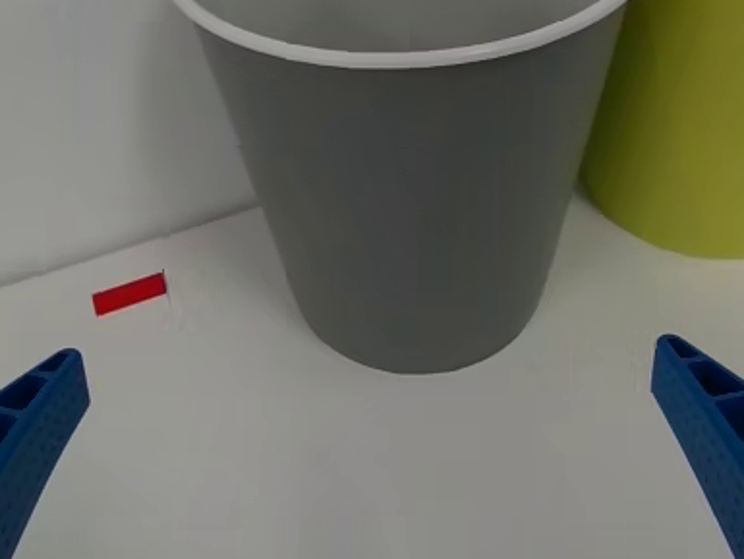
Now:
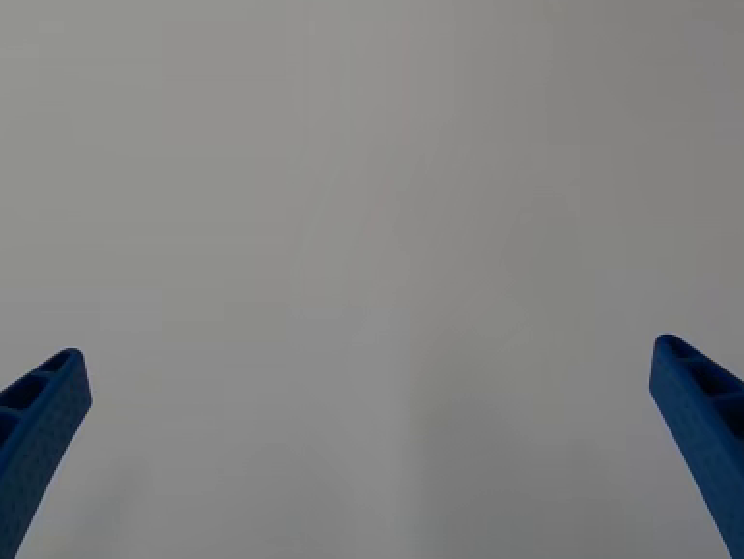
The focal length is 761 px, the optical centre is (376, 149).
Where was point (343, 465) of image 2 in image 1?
out of view
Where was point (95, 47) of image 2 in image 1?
out of view
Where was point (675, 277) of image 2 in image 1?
out of view
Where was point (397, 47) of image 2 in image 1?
out of view
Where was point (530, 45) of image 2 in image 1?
out of view
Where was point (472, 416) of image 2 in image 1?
out of view
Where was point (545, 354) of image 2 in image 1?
out of view
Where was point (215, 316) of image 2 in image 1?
out of view
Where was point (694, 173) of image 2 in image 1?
out of view
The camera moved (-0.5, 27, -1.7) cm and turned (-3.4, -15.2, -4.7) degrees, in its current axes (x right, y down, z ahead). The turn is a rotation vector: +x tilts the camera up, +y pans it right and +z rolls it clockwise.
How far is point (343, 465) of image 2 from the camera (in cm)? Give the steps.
Same point in image 1: out of view, so can't triangulate
Depth: about 18.9 cm
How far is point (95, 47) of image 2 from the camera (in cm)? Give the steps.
Same point in image 1: out of view, so can't triangulate
Depth: about 35.9 cm
